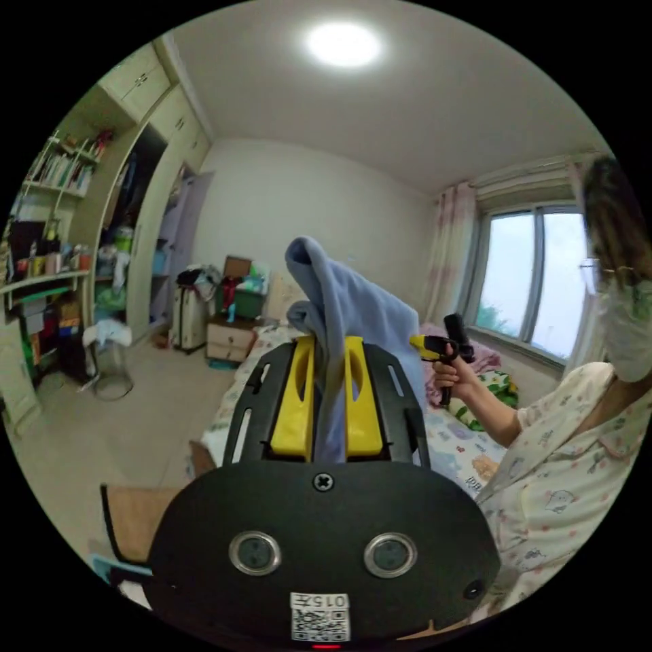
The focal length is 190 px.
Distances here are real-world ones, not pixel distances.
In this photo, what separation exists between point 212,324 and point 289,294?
1.14 meters

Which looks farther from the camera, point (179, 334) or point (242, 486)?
point (179, 334)

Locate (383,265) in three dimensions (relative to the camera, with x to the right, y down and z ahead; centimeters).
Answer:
(88.5, -107.0, 284.2)

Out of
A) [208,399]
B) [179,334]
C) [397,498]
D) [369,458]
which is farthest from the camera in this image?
[179,334]

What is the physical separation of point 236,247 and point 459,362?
294.9cm

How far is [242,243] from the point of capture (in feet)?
8.00

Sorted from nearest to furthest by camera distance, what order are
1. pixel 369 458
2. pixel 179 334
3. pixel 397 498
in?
pixel 397 498 → pixel 369 458 → pixel 179 334

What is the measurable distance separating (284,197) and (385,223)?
1610 millimetres

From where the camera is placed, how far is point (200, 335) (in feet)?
7.26

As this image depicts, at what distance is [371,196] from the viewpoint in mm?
2543

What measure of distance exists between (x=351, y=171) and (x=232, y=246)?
2.21 m

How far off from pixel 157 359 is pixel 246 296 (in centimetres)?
141.3

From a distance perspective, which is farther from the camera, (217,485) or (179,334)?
(179,334)

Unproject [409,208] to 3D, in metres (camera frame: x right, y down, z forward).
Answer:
(1.391, -2.109, 2.677)

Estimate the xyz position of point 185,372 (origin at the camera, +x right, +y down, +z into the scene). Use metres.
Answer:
(-1.539, 0.430, 1.708)

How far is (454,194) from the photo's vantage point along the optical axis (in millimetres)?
2063

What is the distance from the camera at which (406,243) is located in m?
2.81

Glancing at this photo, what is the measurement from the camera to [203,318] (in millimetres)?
2210

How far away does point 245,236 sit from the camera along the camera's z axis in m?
2.42

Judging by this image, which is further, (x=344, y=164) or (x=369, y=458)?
(x=344, y=164)

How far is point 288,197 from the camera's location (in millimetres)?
2379

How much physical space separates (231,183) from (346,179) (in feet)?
5.85

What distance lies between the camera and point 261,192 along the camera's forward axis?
2284mm
